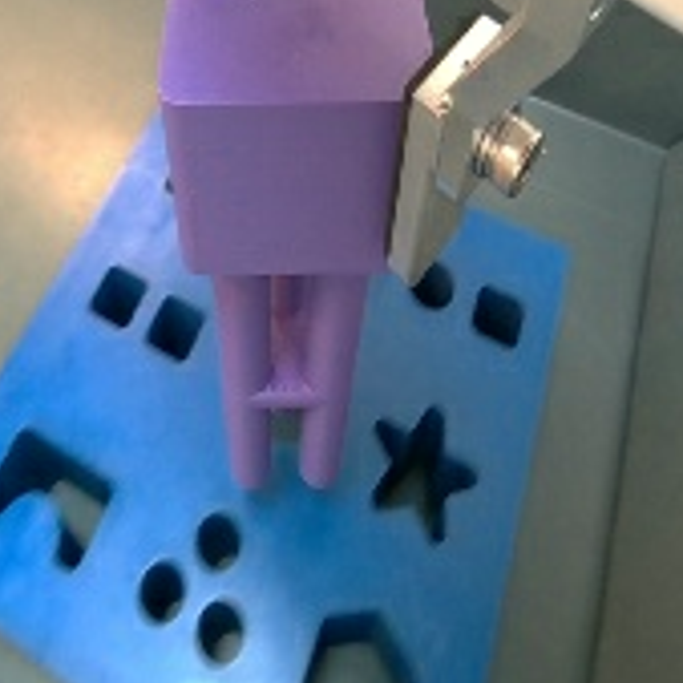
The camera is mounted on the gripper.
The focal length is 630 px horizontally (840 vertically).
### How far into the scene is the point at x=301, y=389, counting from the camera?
196 mm

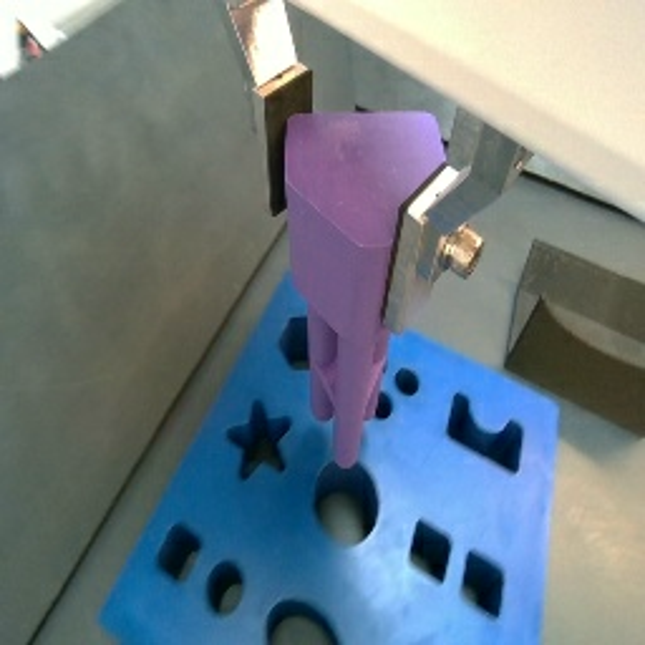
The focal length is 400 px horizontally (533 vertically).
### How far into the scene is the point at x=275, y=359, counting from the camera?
305 mm

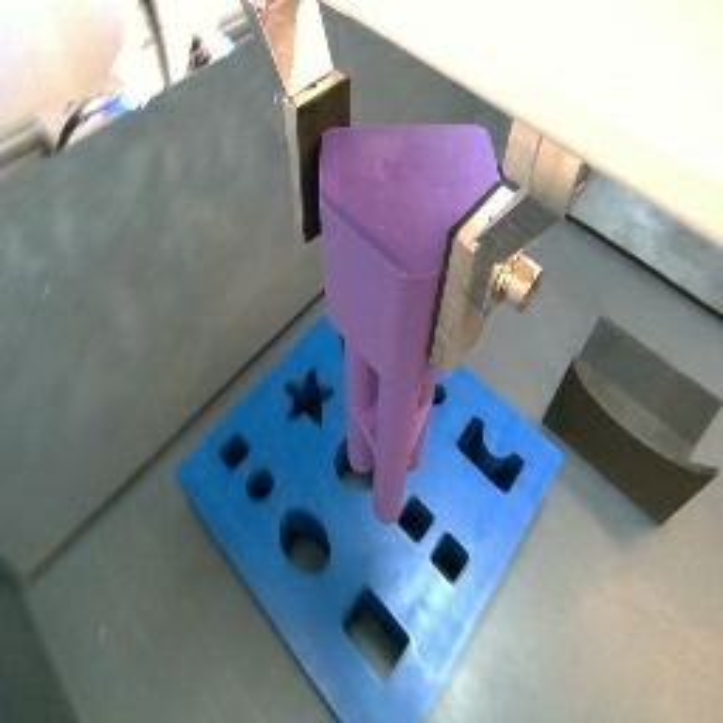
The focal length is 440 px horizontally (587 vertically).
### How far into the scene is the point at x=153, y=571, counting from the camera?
372 mm

